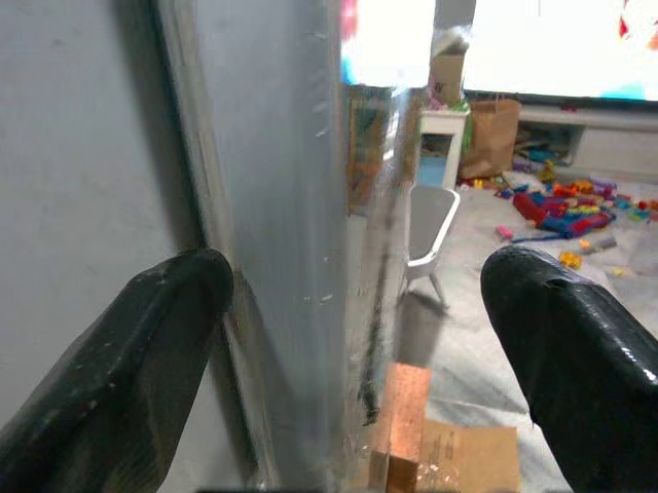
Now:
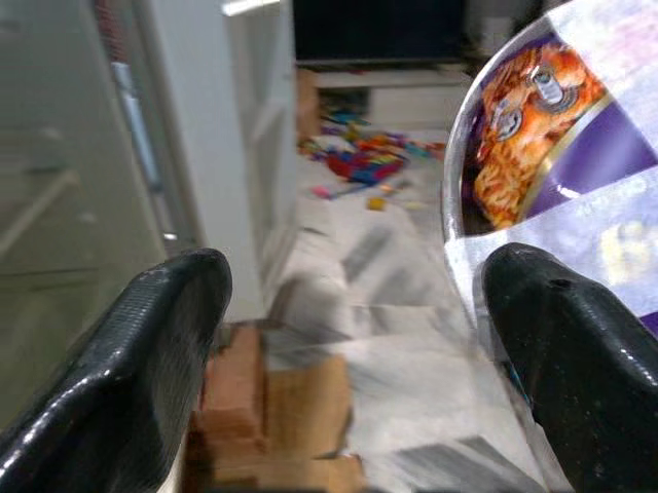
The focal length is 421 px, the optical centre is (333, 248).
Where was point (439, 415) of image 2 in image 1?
out of view
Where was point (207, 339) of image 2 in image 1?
on the gripper
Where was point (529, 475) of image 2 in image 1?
out of view
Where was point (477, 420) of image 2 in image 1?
out of view
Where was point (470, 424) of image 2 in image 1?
out of view
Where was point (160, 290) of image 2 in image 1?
on the gripper
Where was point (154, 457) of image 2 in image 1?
on the gripper
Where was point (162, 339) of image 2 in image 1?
on the gripper
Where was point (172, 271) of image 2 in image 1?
on the gripper
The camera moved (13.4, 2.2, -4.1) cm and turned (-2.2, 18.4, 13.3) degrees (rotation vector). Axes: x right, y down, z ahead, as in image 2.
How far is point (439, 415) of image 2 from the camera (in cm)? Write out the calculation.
Same point in image 1: out of view, so can't triangulate
Depth by eye ≈ 93.3 cm
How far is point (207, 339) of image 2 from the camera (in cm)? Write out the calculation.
Same point in image 1: it moves with the camera, so can't triangulate
Depth by eye ≈ 8.8 cm
